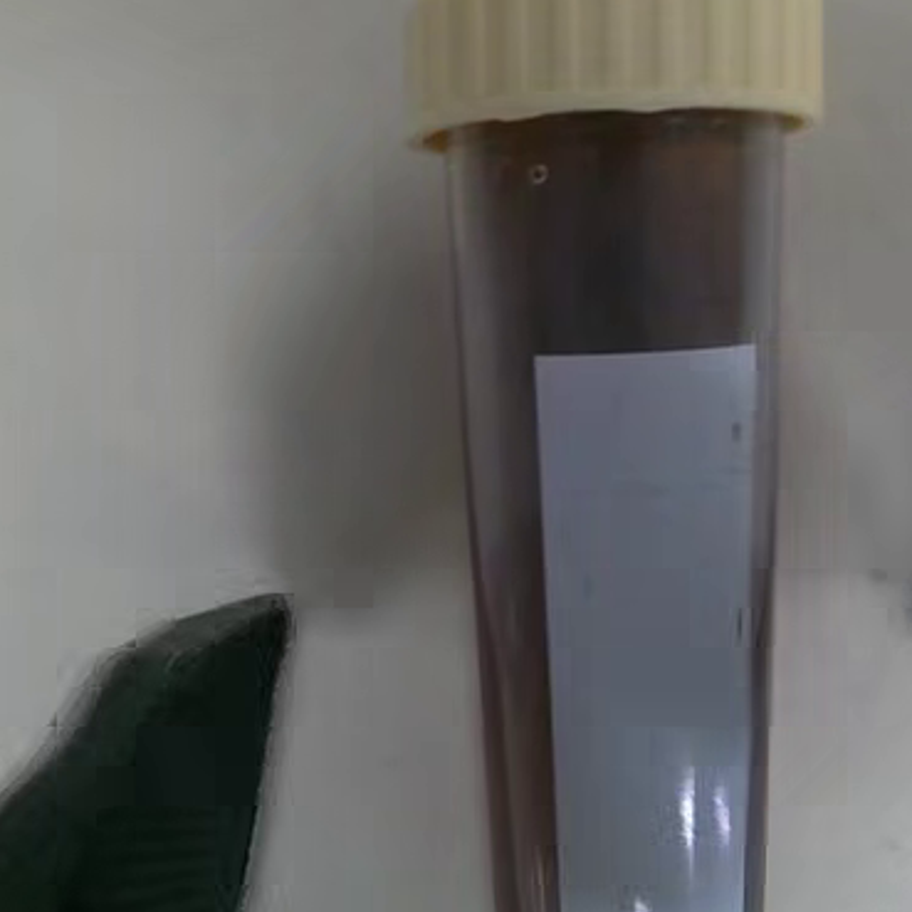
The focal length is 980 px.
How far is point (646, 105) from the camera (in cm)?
6.8
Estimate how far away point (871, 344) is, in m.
0.10
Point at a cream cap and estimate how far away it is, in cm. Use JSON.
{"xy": [616, 35], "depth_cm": 6.7}
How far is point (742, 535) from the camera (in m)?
0.08
